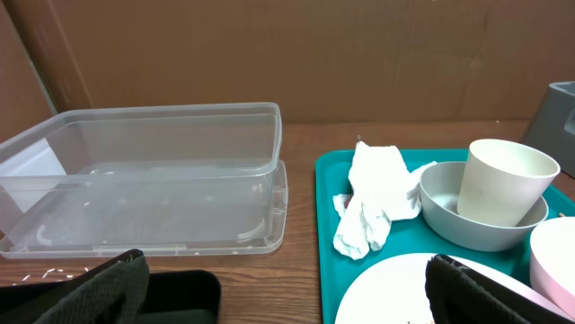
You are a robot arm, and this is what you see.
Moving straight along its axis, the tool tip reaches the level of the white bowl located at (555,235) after 5.3 inches.
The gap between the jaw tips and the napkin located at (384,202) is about 10.1 inches.
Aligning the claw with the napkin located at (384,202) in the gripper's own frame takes 4.2 inches right and 4.4 inches down.
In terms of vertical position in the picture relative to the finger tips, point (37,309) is further down.
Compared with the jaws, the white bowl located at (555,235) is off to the right.
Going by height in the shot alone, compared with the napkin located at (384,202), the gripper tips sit lower.
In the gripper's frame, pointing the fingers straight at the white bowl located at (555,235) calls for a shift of 9.5 inches right and 4.0 inches down.
